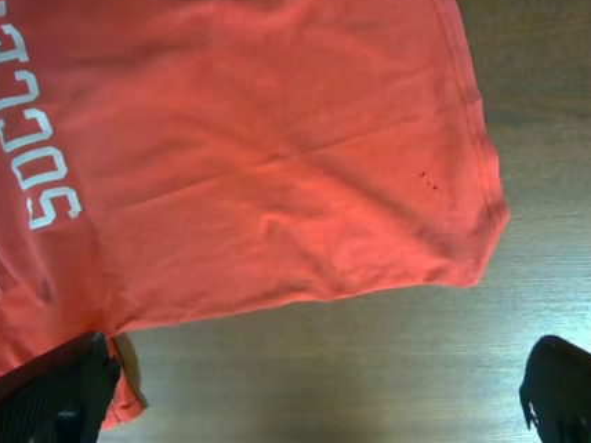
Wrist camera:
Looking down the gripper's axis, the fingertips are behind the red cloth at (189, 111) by 29.5 cm.
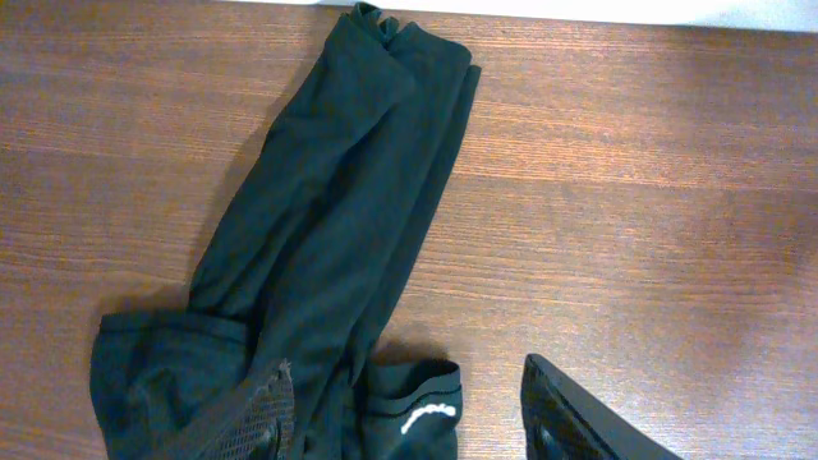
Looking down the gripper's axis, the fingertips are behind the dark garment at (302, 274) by 20.6 cm.
